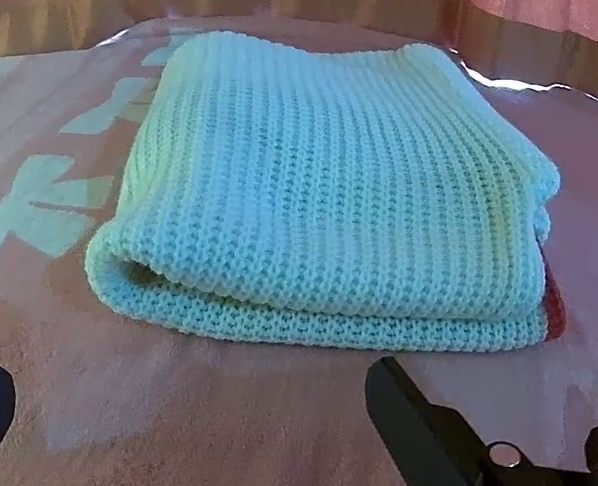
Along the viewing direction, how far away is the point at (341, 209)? 19.2 cm
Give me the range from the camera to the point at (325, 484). 15.2 cm
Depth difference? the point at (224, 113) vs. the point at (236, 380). 2.8 cm
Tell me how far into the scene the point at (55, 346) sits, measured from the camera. 18.5 cm
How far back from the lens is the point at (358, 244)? 18.4 cm
